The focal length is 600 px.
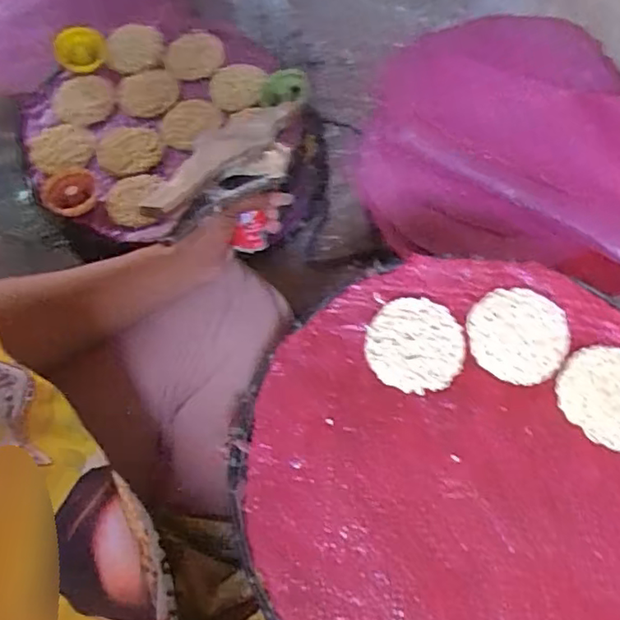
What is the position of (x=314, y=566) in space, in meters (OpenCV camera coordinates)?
(0.003, 0.175, 0.407)

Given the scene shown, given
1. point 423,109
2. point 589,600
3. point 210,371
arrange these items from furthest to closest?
point 423,109, point 210,371, point 589,600

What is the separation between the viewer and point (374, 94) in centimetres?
88.7

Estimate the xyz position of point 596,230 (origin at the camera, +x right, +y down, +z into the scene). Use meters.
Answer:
(0.359, -0.099, 0.746)

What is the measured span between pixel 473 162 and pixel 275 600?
2.063ft

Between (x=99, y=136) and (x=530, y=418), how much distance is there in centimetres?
59.5

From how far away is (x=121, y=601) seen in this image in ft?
1.086

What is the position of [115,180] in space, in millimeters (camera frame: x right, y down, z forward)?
(-232, -155, 712)

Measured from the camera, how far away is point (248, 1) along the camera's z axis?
1004 mm

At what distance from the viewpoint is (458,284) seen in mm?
503

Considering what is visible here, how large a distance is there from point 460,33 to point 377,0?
16.7 centimetres

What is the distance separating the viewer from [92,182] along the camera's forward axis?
27.70 inches

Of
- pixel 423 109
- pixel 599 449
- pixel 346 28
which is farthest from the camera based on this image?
pixel 346 28

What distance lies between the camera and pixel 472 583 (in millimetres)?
402

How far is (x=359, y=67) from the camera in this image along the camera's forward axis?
919 mm

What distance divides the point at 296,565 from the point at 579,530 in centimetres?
19.8

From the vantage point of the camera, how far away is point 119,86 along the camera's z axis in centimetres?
76.6

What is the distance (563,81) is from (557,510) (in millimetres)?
644

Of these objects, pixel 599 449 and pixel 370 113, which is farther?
pixel 370 113

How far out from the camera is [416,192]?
80.5cm

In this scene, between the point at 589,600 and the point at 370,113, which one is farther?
the point at 370,113

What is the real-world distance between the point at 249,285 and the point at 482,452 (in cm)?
24.4

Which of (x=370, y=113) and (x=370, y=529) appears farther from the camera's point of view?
(x=370, y=113)
